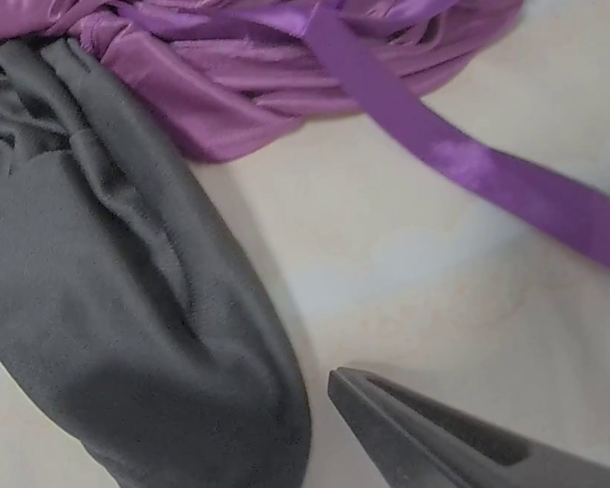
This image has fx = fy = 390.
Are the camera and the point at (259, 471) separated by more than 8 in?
No
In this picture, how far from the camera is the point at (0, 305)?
113 mm
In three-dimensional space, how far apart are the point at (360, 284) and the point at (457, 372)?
36 mm
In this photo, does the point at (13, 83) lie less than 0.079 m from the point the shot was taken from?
No
